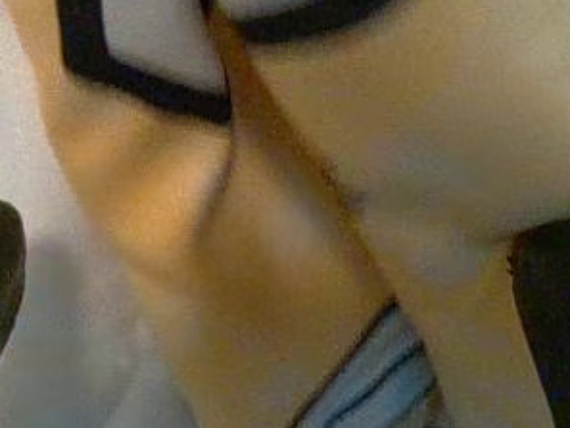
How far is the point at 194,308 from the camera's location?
119 mm

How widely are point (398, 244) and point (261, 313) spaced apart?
0.028 meters

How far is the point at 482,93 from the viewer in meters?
0.079

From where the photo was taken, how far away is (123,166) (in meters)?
0.100

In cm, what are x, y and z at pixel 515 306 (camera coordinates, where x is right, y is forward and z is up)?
(2.9, 10.4, -1.2)

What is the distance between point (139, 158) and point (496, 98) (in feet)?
0.146

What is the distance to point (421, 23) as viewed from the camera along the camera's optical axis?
0.073m

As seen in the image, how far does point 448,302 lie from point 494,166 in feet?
0.098

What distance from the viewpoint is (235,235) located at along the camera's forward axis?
11.2 centimetres

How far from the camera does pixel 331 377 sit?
13.7 centimetres

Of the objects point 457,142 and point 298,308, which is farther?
point 298,308

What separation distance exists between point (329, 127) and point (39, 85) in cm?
3.8

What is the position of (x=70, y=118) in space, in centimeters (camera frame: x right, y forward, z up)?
(-2.7, 9.7, 1.2)

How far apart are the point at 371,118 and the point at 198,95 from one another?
0.023 meters

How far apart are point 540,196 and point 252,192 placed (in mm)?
37

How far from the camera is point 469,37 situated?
74mm

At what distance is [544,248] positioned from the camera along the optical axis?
3.77 inches

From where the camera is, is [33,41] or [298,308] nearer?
[33,41]

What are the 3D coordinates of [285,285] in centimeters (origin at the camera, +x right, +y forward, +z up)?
(0.0, 12.2, -1.1)

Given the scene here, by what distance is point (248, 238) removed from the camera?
11.4 cm
